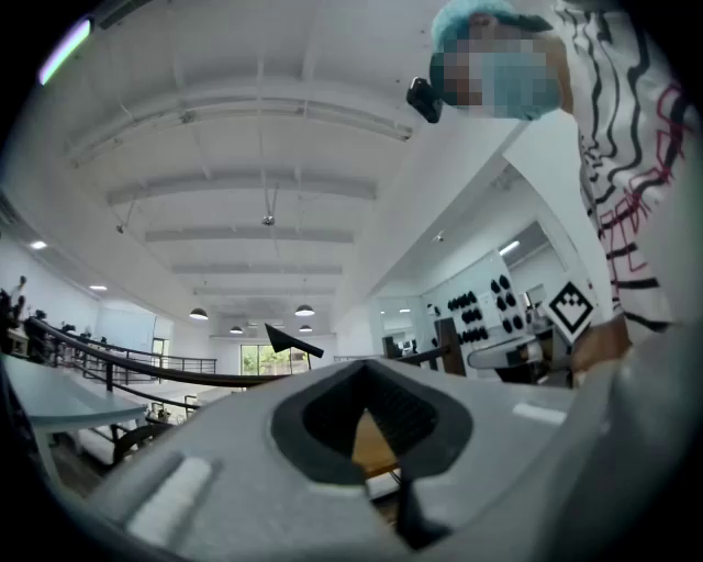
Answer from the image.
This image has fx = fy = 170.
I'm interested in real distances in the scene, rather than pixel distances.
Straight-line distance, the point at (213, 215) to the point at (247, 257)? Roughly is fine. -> 172 cm
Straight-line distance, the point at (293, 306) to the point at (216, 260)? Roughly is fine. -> 409 cm
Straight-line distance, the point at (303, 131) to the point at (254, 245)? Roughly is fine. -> 320 cm
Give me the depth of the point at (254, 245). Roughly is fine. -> 400 cm
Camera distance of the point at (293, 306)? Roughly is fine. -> 760 cm
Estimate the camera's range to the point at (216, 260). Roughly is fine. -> 424 cm
